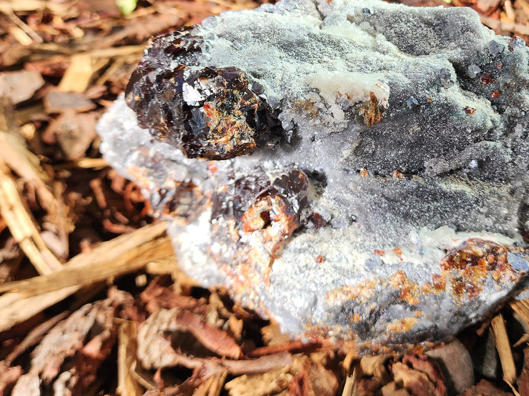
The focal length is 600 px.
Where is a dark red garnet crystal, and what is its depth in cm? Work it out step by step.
Position in the image: (198, 101)
Edge pixels: (140, 64), (267, 142)
Apparent size = sqrt((267 - 140)^2 + (142 - 64)^2) = 149 px
True size ≈ 4.9 cm
Distance = focal length * true size / apparent size = 600 * 4.9 / 149 = 19.7 cm
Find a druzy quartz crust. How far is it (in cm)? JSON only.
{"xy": [370, 161], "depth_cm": 21.1}
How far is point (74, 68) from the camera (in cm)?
29.6
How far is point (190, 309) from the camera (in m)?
0.240
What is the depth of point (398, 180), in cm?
21.1
